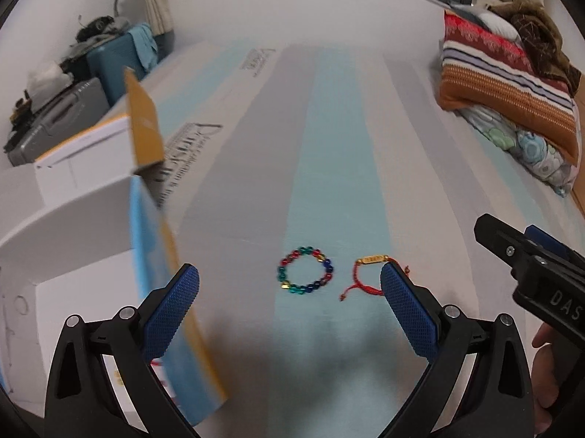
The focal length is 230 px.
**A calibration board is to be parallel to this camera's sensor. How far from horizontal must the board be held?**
about 36°

